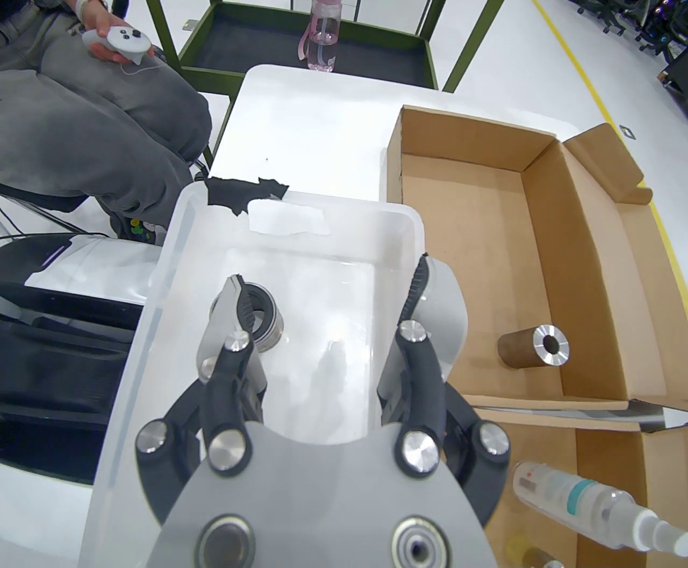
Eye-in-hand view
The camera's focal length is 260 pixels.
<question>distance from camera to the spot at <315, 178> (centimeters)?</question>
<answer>34.2</answer>
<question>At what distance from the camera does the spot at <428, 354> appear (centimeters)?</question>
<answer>8.1</answer>
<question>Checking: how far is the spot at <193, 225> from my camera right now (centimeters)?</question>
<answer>22.4</answer>
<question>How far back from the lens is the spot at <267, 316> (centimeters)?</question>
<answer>20.4</answer>
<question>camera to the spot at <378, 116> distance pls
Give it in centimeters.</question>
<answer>39.1</answer>
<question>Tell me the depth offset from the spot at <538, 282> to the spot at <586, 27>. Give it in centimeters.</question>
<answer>184.5</answer>
